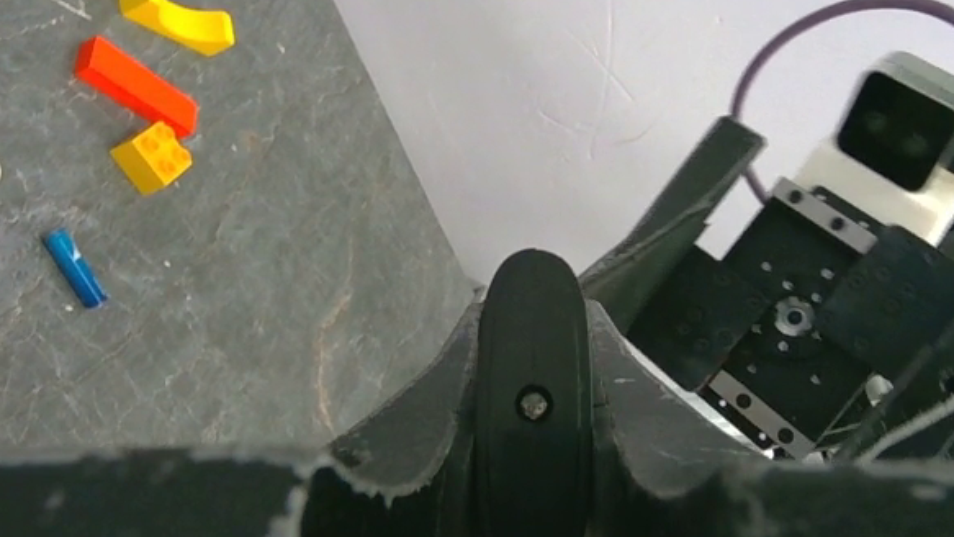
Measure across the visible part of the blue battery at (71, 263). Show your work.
Actual size ≈ 4.3 cm
Opposite edges: (52, 232), (98, 305)
Size in pixels = √((98 − 52)² + (305 − 232)²) = 86 px
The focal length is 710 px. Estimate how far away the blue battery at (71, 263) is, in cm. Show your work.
Distance = focal length × actual size / size in pixels = 710 × 4.3 / 86 = 35.5 cm
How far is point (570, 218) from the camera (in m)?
0.83
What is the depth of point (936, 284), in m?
0.26
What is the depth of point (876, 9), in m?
0.71
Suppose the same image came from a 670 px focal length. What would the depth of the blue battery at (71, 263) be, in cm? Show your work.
Distance = focal length × actual size / size in pixels = 670 × 4.3 / 86 = 33.5 cm
